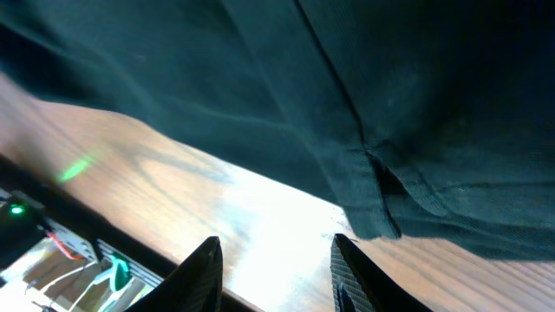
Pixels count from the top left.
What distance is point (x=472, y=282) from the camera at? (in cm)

About 15.9 cm

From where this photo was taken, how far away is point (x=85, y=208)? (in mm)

About 349 mm

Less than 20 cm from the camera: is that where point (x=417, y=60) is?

Yes

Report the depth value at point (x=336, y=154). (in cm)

About 11.9 cm

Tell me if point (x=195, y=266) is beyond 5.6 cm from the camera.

Yes

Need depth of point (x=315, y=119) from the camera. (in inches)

About 4.3 in

